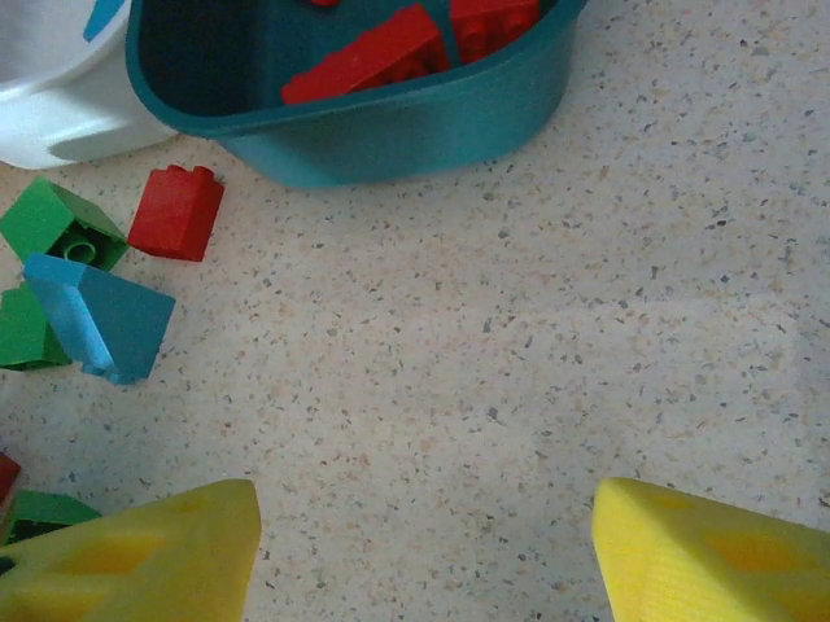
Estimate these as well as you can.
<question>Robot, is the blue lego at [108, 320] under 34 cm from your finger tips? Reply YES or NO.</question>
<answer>YES.</answer>
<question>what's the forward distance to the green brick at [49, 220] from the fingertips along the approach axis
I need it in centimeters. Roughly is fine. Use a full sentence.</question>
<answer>The remaining forward travel before the fingers are even with the green brick at [49, 220] is 15 cm.</answer>
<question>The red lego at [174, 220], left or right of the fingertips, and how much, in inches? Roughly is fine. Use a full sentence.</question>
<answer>The TCP must translate sideways to align with the red lego at [174, 220], by 4 in left.</answer>
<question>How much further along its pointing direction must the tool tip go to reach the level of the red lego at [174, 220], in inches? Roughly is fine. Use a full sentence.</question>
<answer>For the fingertips to be even with the red lego at [174, 220], the arm must advance 6 in.</answer>
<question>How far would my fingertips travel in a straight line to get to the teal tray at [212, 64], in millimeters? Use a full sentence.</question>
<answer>Measured at the fingertips, my distance to the teal tray at [212, 64] is 207 mm.</answer>
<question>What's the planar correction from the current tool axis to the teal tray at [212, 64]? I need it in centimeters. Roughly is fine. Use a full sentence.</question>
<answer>The sideways and vertical offset from the gripper's axis to the teal tray at [212, 64] is 9 cm left and 7 cm up.</answer>
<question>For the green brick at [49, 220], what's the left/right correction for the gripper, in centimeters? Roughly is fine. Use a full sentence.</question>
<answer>Seen from the wrist camera, the green brick at [49, 220] is offset from the fingertips by 17 cm left.</answer>
